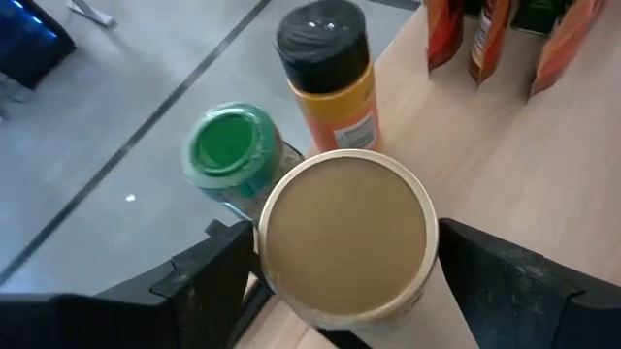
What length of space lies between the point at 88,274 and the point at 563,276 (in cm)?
173.4

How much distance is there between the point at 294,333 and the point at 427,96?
267 mm

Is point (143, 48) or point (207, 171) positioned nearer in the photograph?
point (207, 171)

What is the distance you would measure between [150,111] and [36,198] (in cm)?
76.7

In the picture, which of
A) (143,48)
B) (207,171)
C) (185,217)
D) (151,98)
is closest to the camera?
(207,171)

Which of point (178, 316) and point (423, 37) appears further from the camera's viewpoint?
point (423, 37)

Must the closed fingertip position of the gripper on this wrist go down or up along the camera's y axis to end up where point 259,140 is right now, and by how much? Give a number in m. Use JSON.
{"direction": "up", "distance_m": 0.035}

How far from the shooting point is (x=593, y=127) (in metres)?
0.203

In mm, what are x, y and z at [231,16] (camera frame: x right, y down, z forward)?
(-513, -1014, 1979)

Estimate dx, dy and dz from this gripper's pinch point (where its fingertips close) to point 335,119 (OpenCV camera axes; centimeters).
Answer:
(0.2, -5.0, 6.3)

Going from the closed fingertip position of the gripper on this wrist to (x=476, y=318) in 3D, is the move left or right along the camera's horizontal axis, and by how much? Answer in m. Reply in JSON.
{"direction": "right", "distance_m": 0.034}

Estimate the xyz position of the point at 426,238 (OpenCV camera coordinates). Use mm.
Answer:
(34, 18, 93)

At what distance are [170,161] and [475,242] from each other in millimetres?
1657

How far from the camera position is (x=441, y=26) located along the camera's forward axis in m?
0.219

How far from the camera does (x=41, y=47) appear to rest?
211.9cm

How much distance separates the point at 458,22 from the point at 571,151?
119 mm

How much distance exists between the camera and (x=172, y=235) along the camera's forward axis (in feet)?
4.475

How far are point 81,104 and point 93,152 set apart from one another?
1.532 feet

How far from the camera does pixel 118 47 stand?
2.156 meters

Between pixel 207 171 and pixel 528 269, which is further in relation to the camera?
pixel 207 171

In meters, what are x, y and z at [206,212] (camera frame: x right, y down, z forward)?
(-0.463, 0.157, 1.369)

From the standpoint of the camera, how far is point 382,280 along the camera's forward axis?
3.62 inches

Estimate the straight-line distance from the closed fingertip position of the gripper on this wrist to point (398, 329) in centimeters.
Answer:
10.4

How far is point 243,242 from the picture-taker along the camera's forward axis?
93 millimetres

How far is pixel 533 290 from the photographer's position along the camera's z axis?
6.4 cm

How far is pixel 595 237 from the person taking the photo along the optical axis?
176mm

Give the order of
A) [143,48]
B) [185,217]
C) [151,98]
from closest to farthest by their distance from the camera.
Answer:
[185,217] < [151,98] < [143,48]
